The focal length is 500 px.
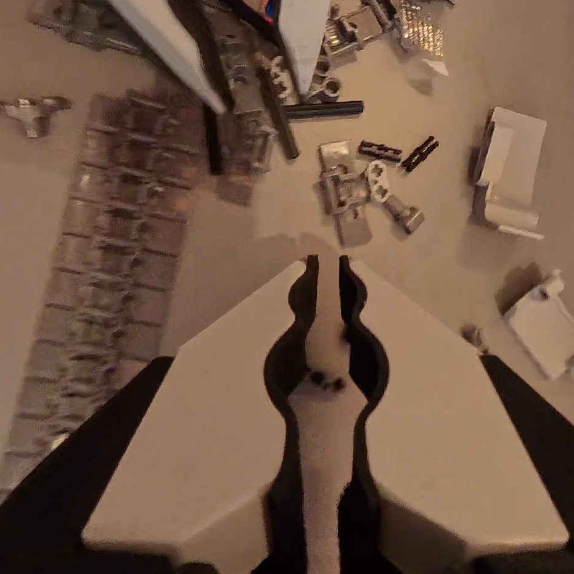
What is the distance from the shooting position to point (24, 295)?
17.2cm

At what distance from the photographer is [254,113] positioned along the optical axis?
18.4 centimetres

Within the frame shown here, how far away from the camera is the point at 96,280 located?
0.565 feet

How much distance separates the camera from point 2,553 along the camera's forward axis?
63 millimetres

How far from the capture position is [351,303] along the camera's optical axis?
4.78 inches

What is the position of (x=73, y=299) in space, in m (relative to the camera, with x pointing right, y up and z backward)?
(-0.071, -0.005, -0.174)

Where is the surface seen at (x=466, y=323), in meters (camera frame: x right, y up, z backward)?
(0.071, -0.015, -0.189)

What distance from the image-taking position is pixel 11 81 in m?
0.178

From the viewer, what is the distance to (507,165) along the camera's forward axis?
0.193 m

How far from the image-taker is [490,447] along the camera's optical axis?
0.073m

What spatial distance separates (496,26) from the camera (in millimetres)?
201
